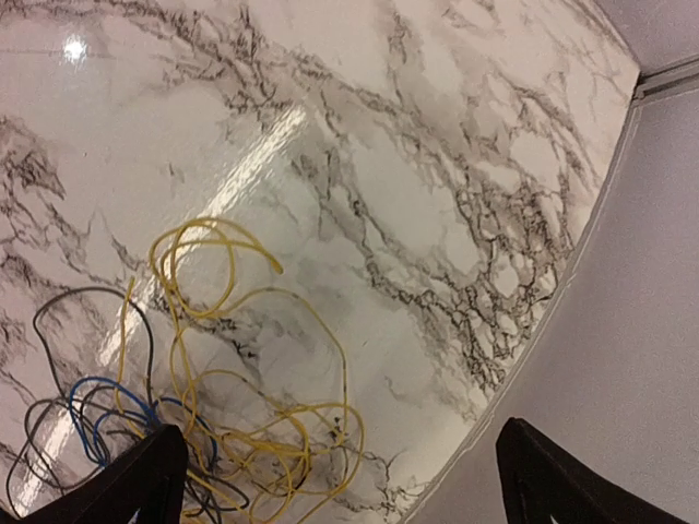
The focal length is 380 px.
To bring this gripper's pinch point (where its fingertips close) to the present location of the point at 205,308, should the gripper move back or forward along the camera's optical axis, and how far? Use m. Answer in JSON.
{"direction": "forward", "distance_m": 0.097}

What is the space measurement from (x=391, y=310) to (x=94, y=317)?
17.0 centimetres

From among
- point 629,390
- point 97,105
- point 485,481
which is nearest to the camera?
point 97,105

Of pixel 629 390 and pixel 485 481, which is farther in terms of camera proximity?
pixel 485 481

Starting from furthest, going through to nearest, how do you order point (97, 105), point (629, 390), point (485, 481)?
point (485, 481), point (629, 390), point (97, 105)

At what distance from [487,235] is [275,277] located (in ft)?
0.46

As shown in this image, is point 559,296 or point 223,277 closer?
point 223,277

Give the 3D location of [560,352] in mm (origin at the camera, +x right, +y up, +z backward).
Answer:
(181, -77, -267)

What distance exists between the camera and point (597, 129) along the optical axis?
27.8 centimetres

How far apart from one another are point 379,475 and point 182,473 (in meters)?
0.17

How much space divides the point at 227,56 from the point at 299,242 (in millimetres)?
118

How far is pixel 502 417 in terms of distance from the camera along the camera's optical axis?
251 mm

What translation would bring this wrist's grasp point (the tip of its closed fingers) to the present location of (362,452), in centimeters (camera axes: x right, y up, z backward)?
(1.3, -7.0, -12.1)

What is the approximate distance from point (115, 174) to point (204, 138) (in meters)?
0.05

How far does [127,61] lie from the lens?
0.574ft

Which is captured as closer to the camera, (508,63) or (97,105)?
(97,105)

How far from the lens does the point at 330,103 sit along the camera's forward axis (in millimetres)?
208

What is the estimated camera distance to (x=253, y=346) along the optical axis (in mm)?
198

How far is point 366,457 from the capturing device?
0.22 meters

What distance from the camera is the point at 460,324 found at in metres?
0.23

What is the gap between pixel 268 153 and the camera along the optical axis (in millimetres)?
199

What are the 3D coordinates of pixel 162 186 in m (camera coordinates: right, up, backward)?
(-0.095, 0.039, -0.183)

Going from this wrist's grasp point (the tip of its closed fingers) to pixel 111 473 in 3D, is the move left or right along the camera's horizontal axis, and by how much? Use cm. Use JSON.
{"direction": "left", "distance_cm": 5.2}

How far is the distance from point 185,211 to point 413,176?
134 mm

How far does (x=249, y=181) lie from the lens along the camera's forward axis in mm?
196

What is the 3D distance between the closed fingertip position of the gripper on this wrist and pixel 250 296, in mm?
118

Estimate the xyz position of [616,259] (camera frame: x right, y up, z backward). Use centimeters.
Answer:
(25.0, 0.0, -27.8)
